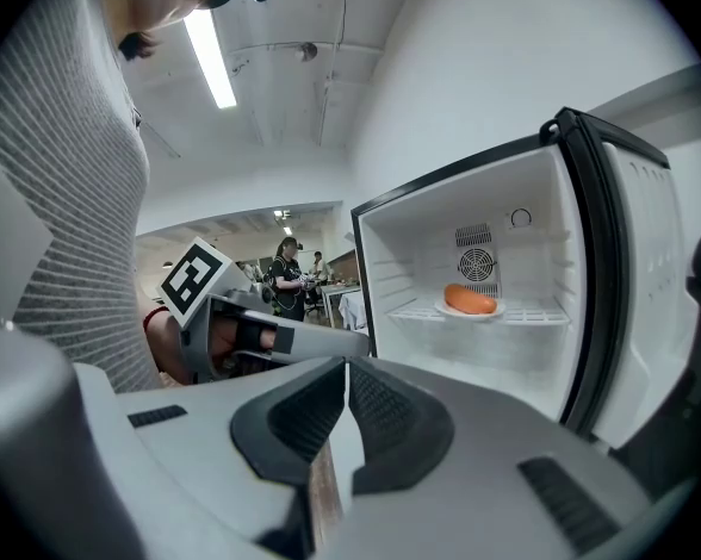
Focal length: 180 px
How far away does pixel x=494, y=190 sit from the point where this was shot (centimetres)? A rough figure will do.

Close to 25cm.

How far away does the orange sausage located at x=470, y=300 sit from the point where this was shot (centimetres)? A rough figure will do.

Close to 29cm.

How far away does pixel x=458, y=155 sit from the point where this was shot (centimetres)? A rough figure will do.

Close to 83cm.

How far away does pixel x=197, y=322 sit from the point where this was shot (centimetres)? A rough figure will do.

Close to 10cm.

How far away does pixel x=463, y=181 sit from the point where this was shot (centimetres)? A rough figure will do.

Close to 24cm.

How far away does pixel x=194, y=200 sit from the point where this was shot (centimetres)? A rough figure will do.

Close to 211cm.

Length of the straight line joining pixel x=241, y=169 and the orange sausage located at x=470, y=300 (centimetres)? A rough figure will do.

They're about 327cm apart.

